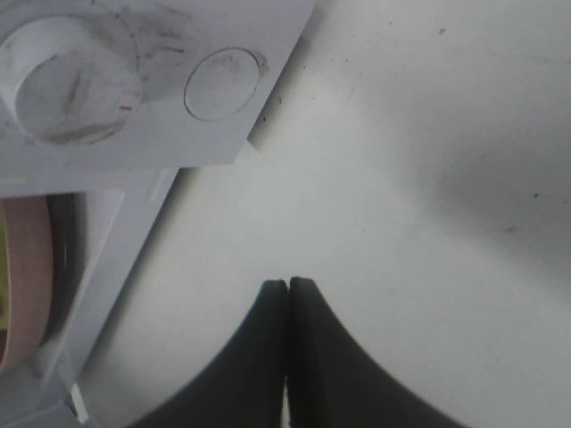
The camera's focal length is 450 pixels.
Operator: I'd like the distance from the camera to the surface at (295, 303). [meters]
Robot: It's roughly 0.101 m from the lens.
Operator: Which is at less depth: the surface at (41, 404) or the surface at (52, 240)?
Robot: The closer one is the surface at (52, 240).
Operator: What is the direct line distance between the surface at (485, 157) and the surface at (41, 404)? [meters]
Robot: Close to 0.417 m.
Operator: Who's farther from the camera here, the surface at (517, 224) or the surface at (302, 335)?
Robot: The surface at (517, 224), it's more distant.
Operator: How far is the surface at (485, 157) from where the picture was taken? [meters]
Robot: Close to 0.165 m.
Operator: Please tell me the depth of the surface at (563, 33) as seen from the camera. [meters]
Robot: Roughly 0.145 m from the viewpoint.
